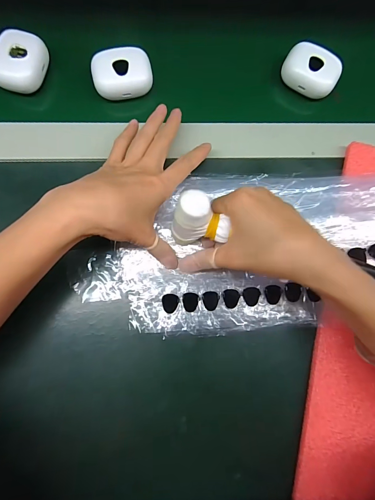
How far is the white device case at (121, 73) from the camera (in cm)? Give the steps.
Edges: (91, 73), (152, 73)
Actual size ≈ 6.2 cm
Apparent size = 152 − 91 = 61 px
Focal length ≈ 280 px
Distance = focal length × actual size ÷ apparent size = 280 × 6.2 ÷ 61 = 28.5 cm
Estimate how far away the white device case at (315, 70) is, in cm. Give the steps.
Edges: (286, 56), (336, 84)
Actual size ≈ 6.1 cm
Apparent size = √((336 − 286)² + (84 − 56)²) = 57 px
Distance = focal length × actual size ÷ apparent size = 280 × 6.1 ÷ 57 = 30.0 cm
